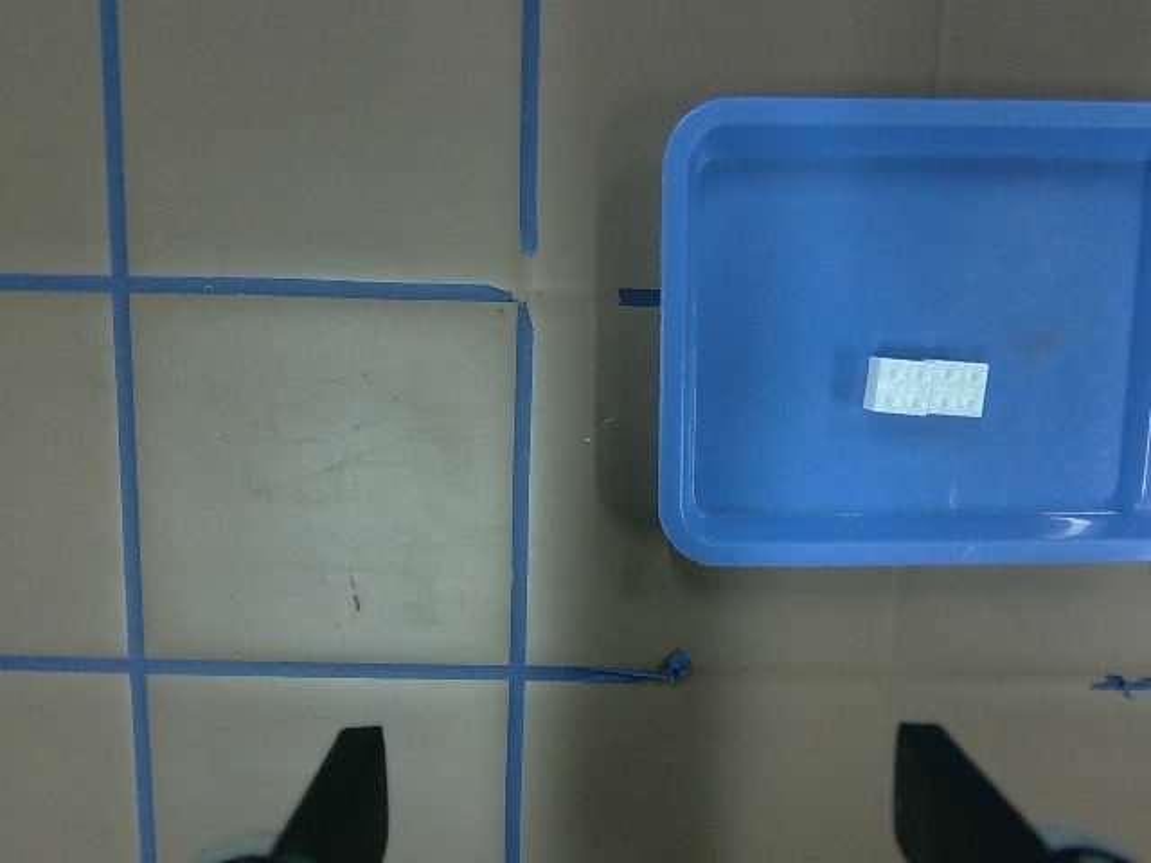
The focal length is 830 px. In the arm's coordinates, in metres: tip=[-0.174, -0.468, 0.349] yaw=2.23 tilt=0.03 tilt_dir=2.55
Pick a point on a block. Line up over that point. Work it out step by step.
Block: pixel (896, 382)
Where the gripper would land: (587, 468)
Offset right in the picture ≈ 0.182 m
Offset up in the picture ≈ 0.051 m
Picture right, in the arm's axes = (cos(yaw), sin(yaw)) = (cos(2.23), sin(2.23)) = (-0.612, 0.790)
Picture up, in the arm's axes = (-sin(yaw), cos(yaw)) = (-0.790, -0.612)
Move = offset right × picture right + offset up × picture up = 0.182 × (-0.612, 0.790) + 0.051 × (-0.790, -0.612) = (-0.152, 0.113) m
Target = tip + move = (-0.174, -0.468) + (-0.152, 0.113) = (-0.326, -0.355) m
Distance to move = √((-0.152)² + 0.113²) = 0.189 m
Lined up to begin with (within 0.02 m)? 0.189 ≥ 0.02, so no
